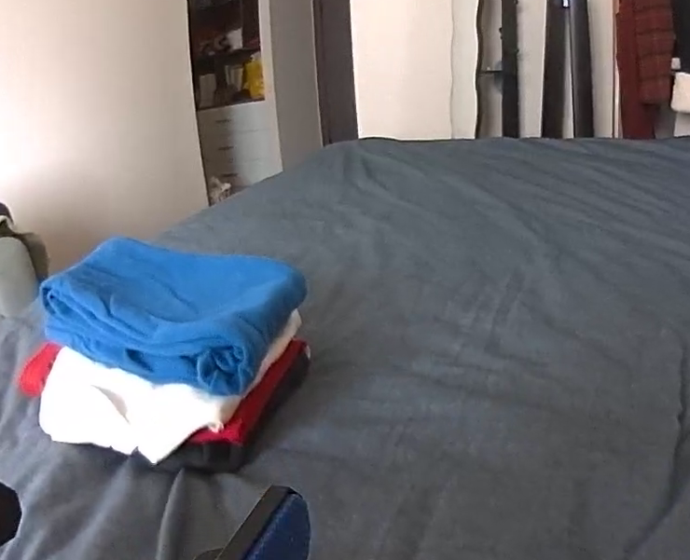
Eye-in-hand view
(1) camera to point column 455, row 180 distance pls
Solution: 1.27 meters.
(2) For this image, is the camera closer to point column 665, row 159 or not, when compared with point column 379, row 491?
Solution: No.
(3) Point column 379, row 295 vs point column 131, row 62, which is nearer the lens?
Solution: Point column 379, row 295.
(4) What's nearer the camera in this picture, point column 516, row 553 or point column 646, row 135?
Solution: Point column 516, row 553.
